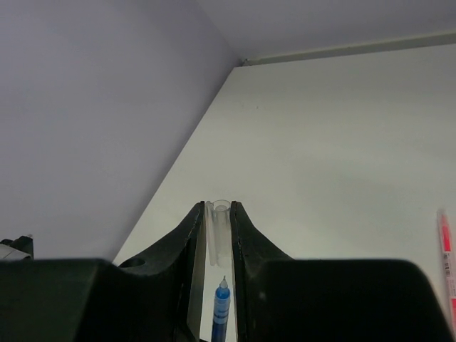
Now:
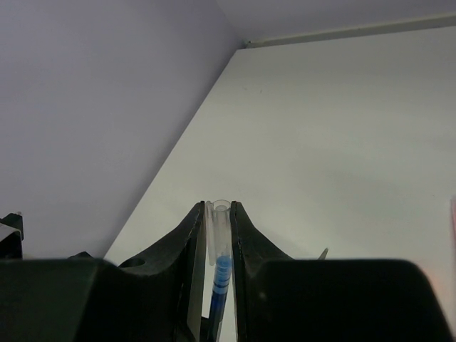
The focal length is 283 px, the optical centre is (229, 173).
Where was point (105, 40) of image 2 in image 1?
[107, 63]
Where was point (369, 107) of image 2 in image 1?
[360, 124]
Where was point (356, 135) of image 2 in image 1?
[348, 150]
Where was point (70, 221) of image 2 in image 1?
[74, 236]
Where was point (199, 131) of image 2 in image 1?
[199, 147]
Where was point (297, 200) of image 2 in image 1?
[292, 214]
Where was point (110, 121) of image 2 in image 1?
[112, 139]
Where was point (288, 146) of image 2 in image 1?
[283, 161]
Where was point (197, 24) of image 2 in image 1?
[196, 44]
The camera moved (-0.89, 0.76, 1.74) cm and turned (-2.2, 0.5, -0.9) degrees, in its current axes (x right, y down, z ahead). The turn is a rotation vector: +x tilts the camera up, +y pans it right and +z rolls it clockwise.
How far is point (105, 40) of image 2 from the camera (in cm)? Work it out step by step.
In image 1: (107, 63)
Lens distortion: small
With the camera's turn undone = (107, 63) rotated by (2.2, -0.5, 0.9) degrees = (104, 48)
Shift in y = 48 - 40 = 8 px, too small to triangulate
Depth by eye ≈ 57.9 cm
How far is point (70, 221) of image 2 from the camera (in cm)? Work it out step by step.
In image 1: (74, 236)
Lens distortion: small
With the camera's turn undone = (74, 236) rotated by (2.2, -0.5, 0.9) degrees = (71, 223)
Shift in y = 223 - 221 = 2 px, too small to triangulate
Depth by eye ≈ 61.4 cm
